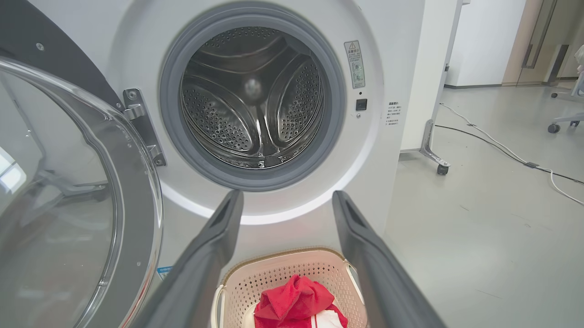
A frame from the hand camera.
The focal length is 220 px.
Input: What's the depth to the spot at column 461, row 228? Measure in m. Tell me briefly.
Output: The spot at column 461, row 228 sits about 0.714 metres away.
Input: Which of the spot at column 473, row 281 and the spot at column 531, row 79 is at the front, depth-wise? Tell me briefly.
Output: The spot at column 473, row 281.
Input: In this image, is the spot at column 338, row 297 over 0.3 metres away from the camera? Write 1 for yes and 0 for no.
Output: 1
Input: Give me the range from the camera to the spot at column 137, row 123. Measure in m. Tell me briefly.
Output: Depth: 0.337 metres.
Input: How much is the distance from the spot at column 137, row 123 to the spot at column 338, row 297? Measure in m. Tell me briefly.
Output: approx 0.502 metres
